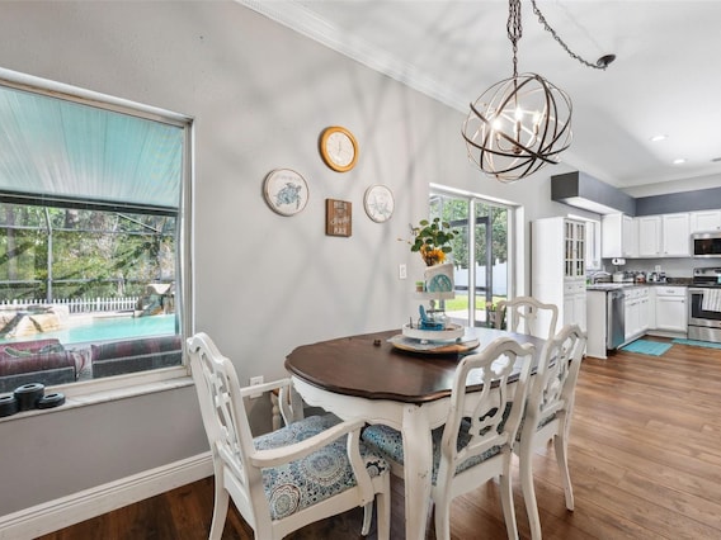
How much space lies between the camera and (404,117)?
2.97 meters

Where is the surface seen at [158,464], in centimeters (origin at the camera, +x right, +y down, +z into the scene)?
(-106, 102, 190)

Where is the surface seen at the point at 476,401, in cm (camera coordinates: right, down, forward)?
(43, 48, 129)

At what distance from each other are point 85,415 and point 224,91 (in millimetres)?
1818

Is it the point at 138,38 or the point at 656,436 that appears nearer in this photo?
the point at 138,38

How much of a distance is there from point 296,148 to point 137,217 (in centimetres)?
101

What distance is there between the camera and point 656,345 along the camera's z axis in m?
5.13

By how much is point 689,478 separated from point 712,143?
4.57 m

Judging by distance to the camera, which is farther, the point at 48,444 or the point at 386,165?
the point at 386,165

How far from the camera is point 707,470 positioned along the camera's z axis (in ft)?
6.57

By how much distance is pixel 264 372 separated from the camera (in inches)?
88.0

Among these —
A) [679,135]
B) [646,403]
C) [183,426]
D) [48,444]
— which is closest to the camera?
[48,444]

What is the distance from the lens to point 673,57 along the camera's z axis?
8.57 feet

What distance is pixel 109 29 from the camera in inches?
69.1

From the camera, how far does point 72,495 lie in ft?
5.55

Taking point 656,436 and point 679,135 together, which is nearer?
point 656,436

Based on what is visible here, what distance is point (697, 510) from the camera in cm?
168

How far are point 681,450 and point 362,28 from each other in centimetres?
352

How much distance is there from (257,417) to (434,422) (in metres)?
1.38

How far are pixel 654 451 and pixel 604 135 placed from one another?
139 inches

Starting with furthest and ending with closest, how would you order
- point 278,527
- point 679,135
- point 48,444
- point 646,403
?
point 679,135, point 646,403, point 48,444, point 278,527

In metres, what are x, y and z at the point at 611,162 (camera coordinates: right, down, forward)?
(3.79, -1.62, 5.21)

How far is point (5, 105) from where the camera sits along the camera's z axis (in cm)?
165
